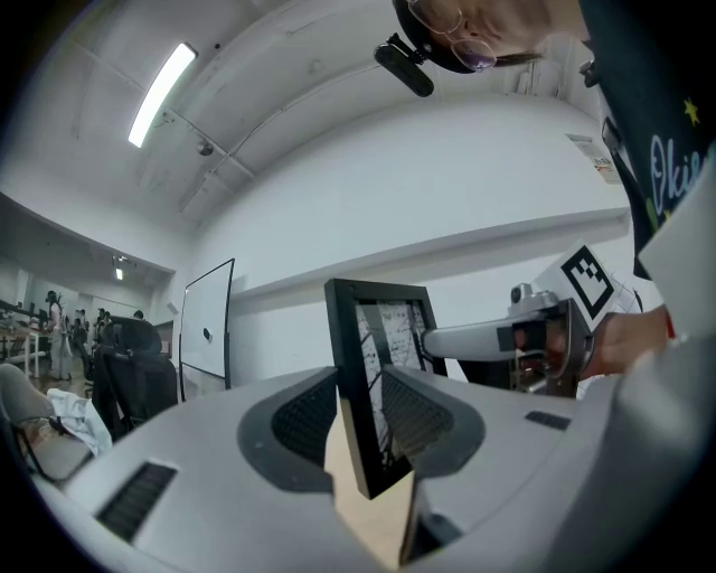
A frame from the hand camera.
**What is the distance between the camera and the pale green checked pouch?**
Can't see any pale green checked pouch

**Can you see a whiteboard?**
Yep

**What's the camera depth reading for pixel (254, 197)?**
156.7 centimeters

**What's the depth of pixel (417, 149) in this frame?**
90.7 centimeters

